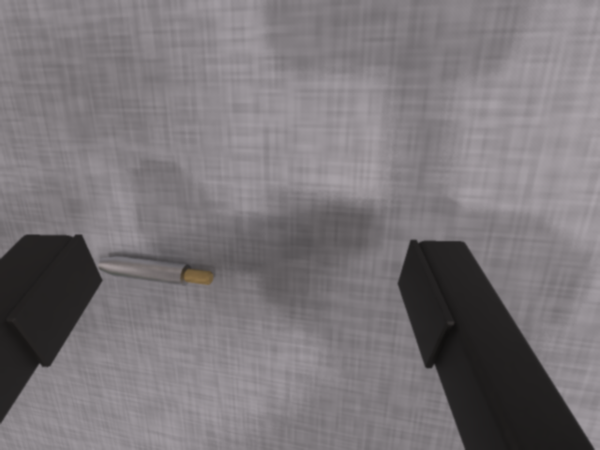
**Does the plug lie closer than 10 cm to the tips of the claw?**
yep

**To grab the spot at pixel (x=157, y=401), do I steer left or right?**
Left.

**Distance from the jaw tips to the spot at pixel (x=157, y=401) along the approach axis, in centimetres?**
1.8 cm ahead.

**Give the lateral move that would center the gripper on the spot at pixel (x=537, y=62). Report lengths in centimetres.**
Roughly 8.0 cm right.

